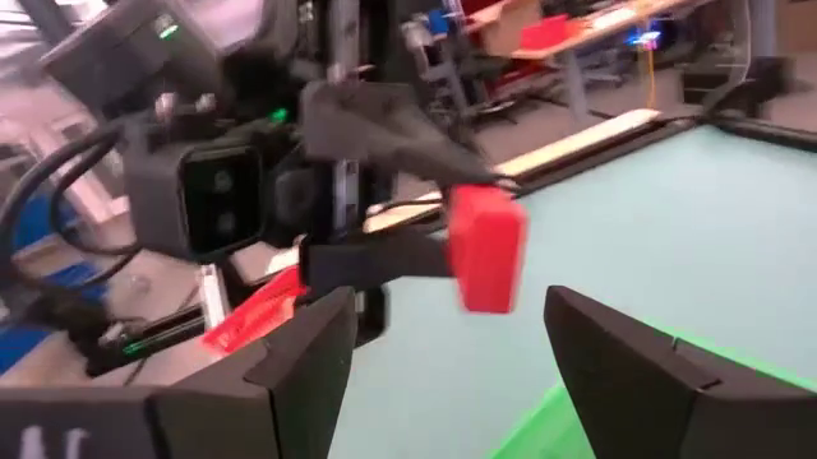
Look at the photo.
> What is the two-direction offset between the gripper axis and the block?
To line the gripper up with the block, it should move 9 mm right and 14 mm up.
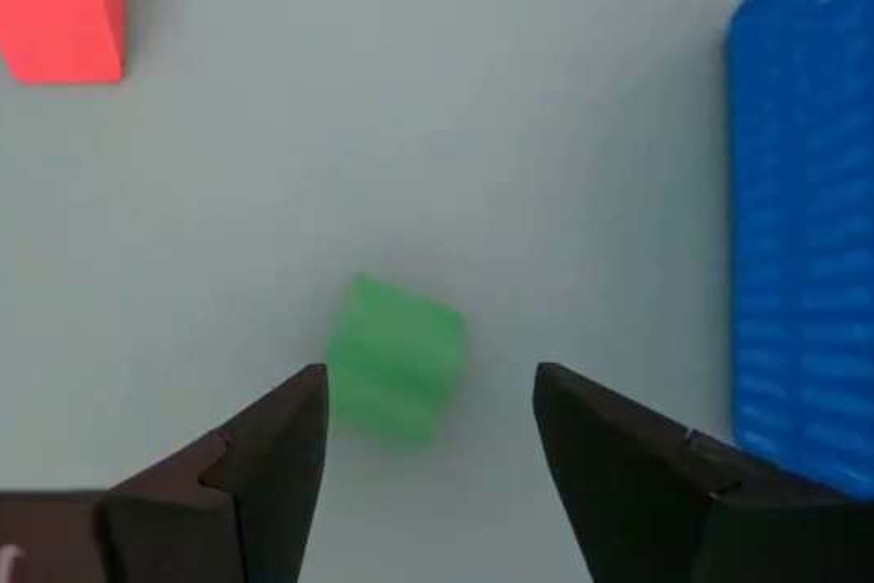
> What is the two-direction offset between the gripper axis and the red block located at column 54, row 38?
To line the gripper up with the red block located at column 54, row 38, it should move 97 mm left and 71 mm up.
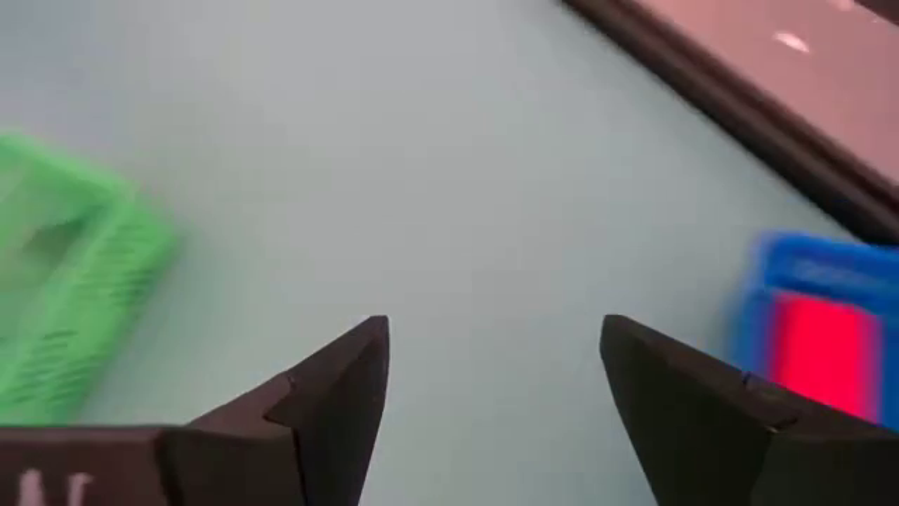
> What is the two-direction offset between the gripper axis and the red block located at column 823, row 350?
To line the gripper up with the red block located at column 823, row 350, it should move 132 mm right and 39 mm down.
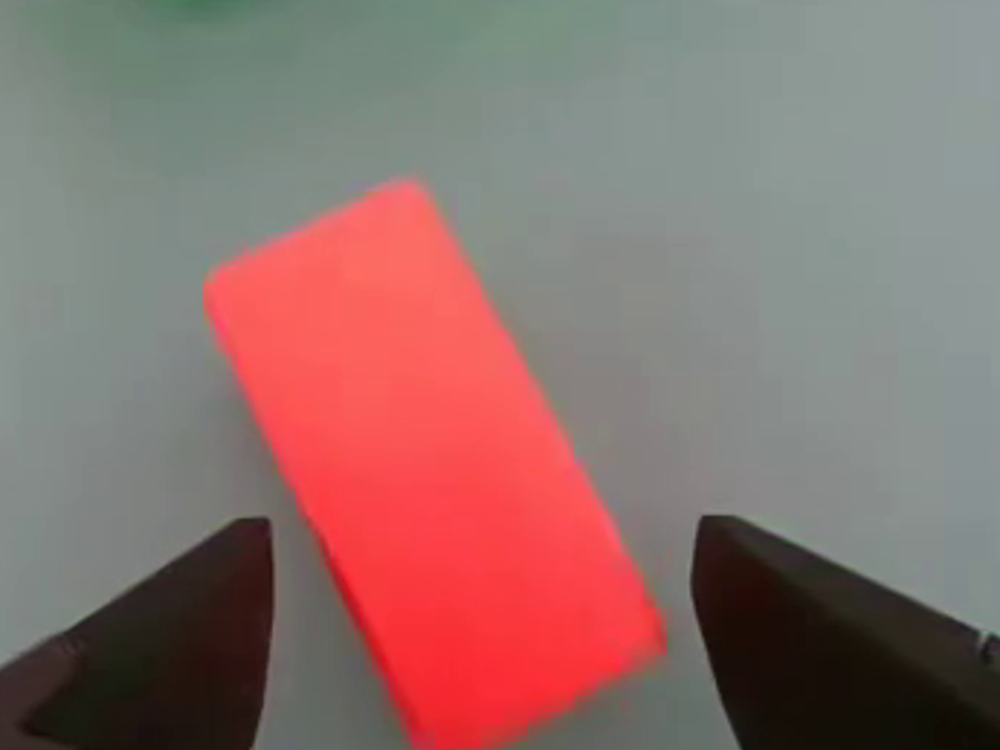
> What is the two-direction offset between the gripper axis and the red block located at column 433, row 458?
To line the gripper up with the red block located at column 433, row 458, it should move 6 mm left and 13 mm up.
